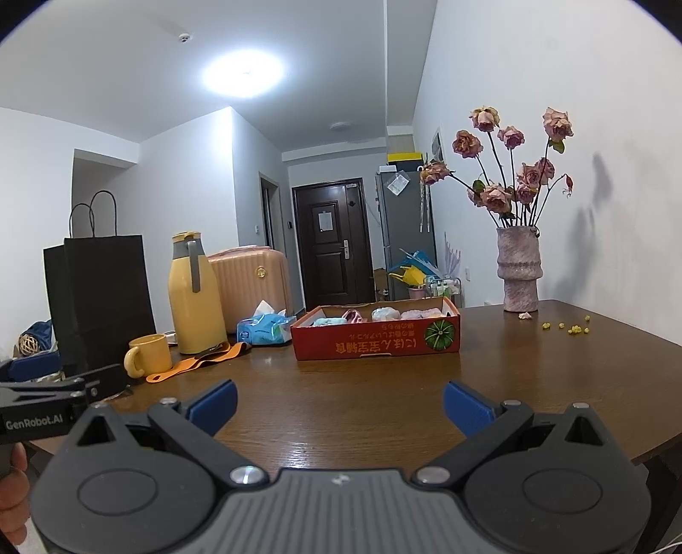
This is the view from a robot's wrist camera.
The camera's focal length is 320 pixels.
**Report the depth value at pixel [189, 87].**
217.9 cm

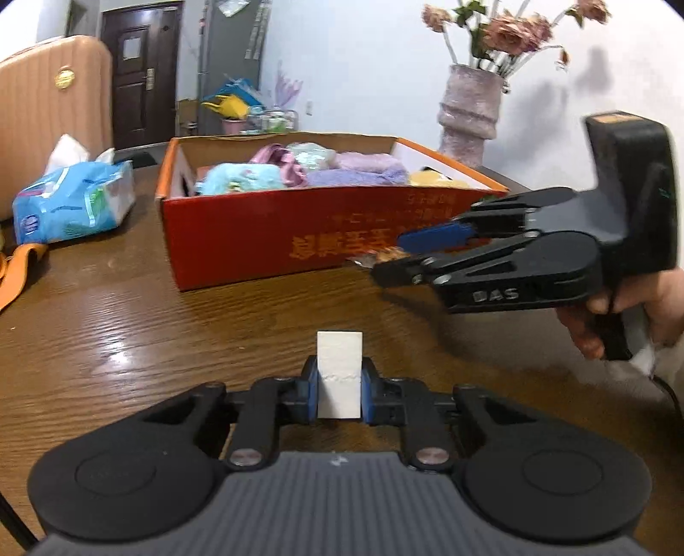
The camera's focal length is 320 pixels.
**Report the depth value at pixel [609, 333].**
14.6 cm

